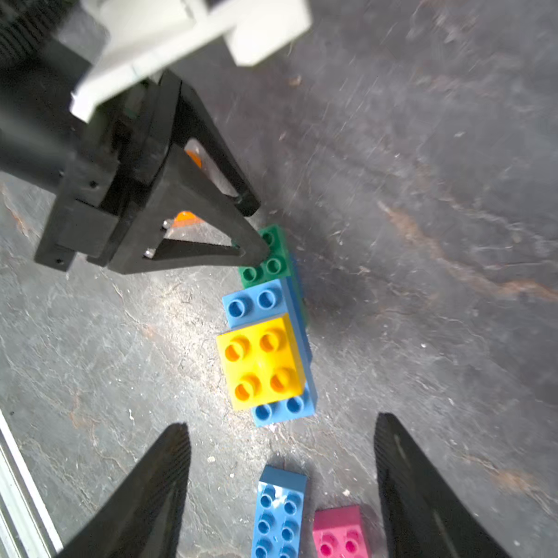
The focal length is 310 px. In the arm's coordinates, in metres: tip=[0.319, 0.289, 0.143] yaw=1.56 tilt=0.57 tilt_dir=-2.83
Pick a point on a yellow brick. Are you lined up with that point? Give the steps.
Yellow brick: at (261, 357)
Going straight down, the gripper lands at: (298, 393)
Error right in the picture ≈ -0.017 m
Error up in the picture ≈ 0.016 m
Picture right, in the arm's axes = (cos(yaw), sin(yaw)) = (cos(1.56), sin(1.56)) = (0.011, 1.000)
Picture up, in the arm's axes = (-sin(yaw), cos(yaw)) = (-1.000, 0.011)
Move = error right · picture right + error up · picture up = -0.017 · (0.011, 1.000) + 0.016 · (-1.000, 0.011) = (-0.016, -0.017) m
Goal = tip + move = (0.319, 0.289) + (-0.016, -0.017) = (0.303, 0.272) m
Length of the move = √((-0.016)² + (-0.017)²) = 0.023 m
Lined up (within 0.02 m)? 0.023 ≥ 0.02, so no
